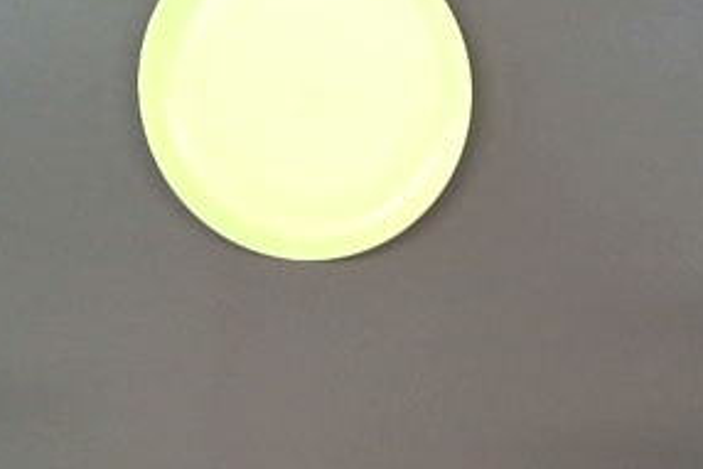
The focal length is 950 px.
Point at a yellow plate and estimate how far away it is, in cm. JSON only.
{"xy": [308, 94], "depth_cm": 54.1}
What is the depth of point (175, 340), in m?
0.587
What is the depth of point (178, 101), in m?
0.540
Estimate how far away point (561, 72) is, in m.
0.539
